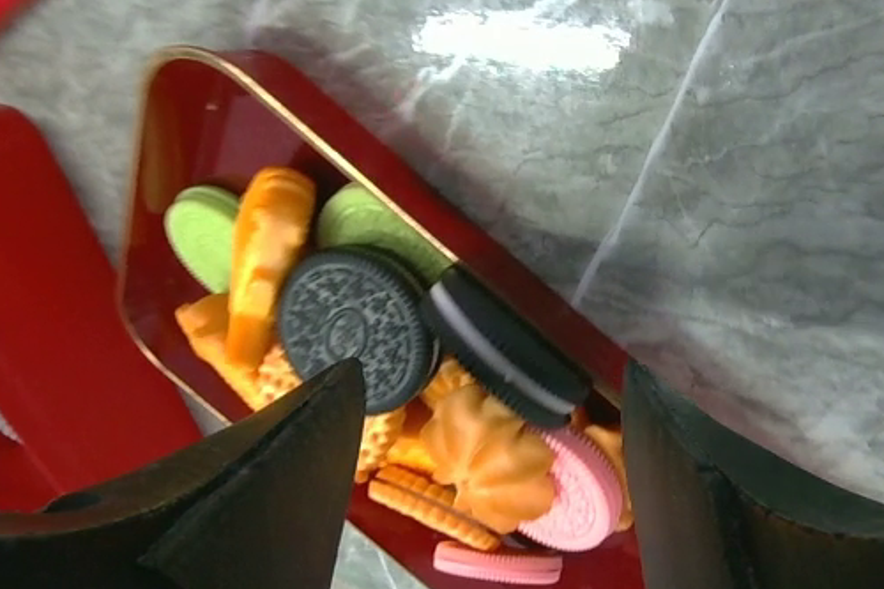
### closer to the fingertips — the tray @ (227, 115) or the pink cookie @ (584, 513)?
the pink cookie

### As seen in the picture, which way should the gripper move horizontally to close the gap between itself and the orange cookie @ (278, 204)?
left

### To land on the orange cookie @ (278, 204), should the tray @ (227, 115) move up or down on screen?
down

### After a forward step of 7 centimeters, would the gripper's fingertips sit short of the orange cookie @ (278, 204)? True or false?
false

